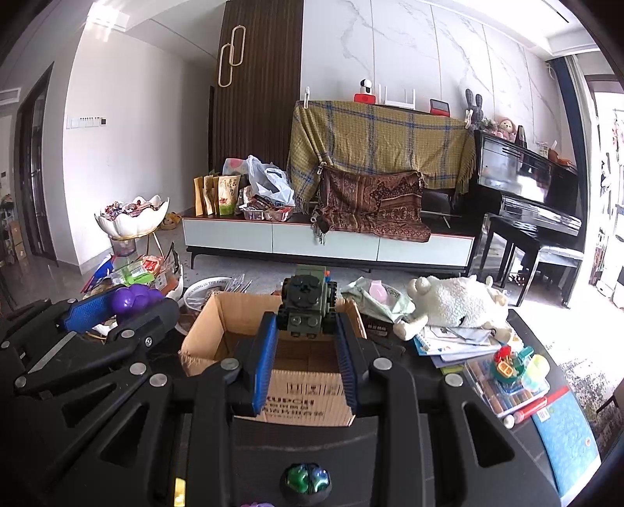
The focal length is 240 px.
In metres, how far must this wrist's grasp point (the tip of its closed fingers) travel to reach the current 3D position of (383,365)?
0.064

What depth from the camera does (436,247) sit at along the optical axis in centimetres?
132.7

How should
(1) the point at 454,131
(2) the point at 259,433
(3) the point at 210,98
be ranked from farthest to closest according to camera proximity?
(3) the point at 210,98 → (1) the point at 454,131 → (2) the point at 259,433

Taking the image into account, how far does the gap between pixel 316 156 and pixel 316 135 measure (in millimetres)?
140

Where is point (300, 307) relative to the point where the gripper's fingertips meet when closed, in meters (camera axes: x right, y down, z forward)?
(-0.004, -0.011, -0.017)

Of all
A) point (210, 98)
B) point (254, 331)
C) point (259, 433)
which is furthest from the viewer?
point (210, 98)

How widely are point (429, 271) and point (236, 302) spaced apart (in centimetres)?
136.8

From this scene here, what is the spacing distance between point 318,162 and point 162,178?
7.268 ft

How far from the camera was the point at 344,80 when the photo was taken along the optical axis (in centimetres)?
136.2

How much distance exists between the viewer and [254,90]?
1443 millimetres

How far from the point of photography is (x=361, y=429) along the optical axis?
11.43 inches

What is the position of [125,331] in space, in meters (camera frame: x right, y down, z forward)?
(-0.082, 0.035, 0.083)

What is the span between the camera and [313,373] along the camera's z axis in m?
0.235

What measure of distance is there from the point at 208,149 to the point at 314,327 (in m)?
4.166

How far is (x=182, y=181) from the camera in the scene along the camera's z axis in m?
2.975

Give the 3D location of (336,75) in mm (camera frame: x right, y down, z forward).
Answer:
(221, -1276, 1354)

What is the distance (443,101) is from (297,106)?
108.9 centimetres

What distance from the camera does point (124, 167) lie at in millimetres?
1849

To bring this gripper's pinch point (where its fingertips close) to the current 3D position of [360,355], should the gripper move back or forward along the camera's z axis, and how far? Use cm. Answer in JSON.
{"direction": "back", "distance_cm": 5.0}

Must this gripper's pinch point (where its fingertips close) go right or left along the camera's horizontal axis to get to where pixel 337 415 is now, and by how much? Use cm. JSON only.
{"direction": "right", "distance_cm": 4.5}

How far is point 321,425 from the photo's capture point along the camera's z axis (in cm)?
29.7

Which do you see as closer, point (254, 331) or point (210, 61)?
point (254, 331)

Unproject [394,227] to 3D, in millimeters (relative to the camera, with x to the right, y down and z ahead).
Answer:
(546, -162, 1388)

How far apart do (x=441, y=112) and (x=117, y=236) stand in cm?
181.1

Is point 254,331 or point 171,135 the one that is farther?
point 171,135

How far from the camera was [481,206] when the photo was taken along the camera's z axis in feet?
3.979

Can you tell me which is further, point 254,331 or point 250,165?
point 250,165
